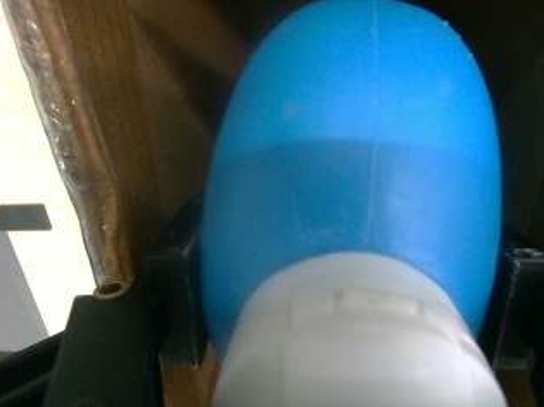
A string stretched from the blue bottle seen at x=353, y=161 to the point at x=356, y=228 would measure 1.1 centimeters.
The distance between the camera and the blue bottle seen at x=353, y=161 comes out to 6.3 centimeters.
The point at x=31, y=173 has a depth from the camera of 28.2 centimeters.
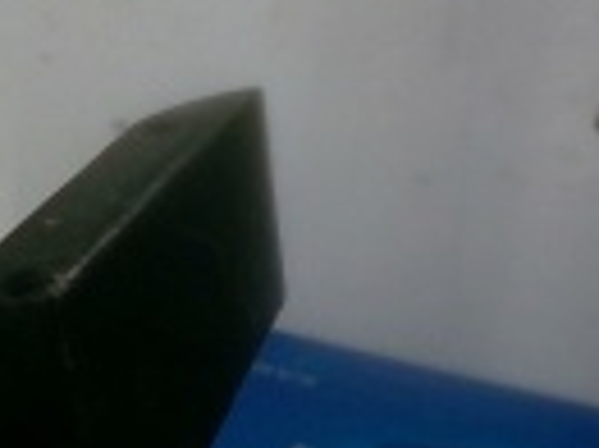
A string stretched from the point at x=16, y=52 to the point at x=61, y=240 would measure 28.2 centimeters.
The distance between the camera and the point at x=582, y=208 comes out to 27.5 centimeters.
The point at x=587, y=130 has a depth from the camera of 26.8 centimeters.
